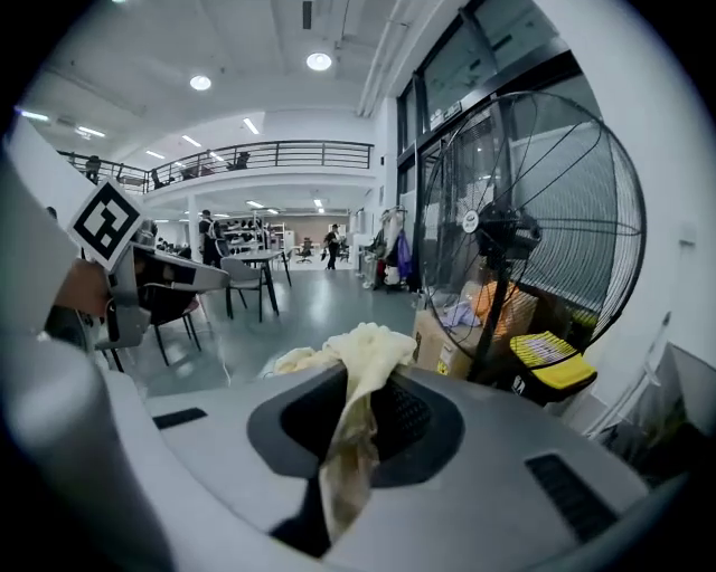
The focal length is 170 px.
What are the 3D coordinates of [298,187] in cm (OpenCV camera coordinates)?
(-172.9, -255.1, 416.6)

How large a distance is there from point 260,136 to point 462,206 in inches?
214.39

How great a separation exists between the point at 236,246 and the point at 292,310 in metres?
3.596

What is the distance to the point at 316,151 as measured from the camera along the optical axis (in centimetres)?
386.6

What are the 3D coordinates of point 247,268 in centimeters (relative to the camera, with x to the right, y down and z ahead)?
(-120.9, -11.6, 161.0)

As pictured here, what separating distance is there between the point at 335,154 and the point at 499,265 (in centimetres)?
496.4

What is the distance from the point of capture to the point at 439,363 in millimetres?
883

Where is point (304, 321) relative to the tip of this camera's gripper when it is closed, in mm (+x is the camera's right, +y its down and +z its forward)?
(-662, 445, 1822)

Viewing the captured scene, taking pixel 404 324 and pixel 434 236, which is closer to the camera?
pixel 404 324

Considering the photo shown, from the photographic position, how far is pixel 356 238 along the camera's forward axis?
182.35 inches

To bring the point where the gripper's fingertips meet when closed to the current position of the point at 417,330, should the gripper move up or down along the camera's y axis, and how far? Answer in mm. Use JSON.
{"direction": "down", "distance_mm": 310}

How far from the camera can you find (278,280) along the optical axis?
3.509 metres

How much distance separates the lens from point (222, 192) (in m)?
3.719

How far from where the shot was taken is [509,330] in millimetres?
783

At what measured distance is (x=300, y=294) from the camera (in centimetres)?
278.6

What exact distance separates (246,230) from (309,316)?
3.797 m

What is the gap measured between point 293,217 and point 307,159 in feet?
6.425

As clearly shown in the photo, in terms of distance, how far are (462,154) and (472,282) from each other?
1627mm

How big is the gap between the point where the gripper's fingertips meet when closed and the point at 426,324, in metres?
1.062

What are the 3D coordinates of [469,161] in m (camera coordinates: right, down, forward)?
(1.247, -1.363, 1.512)

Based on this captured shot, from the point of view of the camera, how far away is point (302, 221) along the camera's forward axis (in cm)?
527.3

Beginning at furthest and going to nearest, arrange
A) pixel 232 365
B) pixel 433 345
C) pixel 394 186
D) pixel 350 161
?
pixel 350 161
pixel 394 186
pixel 232 365
pixel 433 345

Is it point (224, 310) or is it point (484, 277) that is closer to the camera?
point (484, 277)

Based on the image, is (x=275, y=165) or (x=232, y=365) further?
(x=275, y=165)

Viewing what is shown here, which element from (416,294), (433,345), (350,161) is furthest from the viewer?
(350,161)

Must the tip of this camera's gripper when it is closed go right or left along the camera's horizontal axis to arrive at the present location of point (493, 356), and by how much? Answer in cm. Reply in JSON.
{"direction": "right", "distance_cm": 80.3}

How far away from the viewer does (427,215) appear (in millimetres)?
2452
